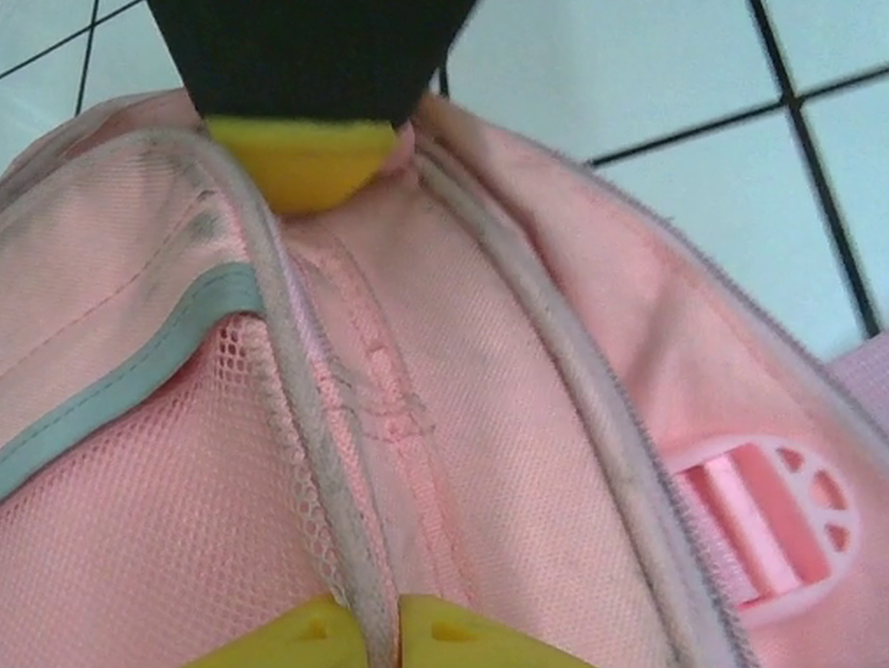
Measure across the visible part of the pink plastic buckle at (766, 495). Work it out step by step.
Actual size: about 3.6 cm
Edge pixels: (741, 436), (813, 604)
Size in the image = sqrt((813 - 741)^2 + (604 - 436)^2) = 183 px
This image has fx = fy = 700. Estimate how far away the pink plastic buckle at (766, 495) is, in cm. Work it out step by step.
Depth = focal length * actual size / size in the image = 700 * 3.6 / 183 = 13.8 cm
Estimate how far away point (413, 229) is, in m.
0.157
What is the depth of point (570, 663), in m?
0.074
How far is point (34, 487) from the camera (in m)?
0.138
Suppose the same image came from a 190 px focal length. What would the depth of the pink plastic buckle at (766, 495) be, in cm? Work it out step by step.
Depth = focal length * actual size / size in the image = 190 * 3.6 / 183 = 3.7 cm
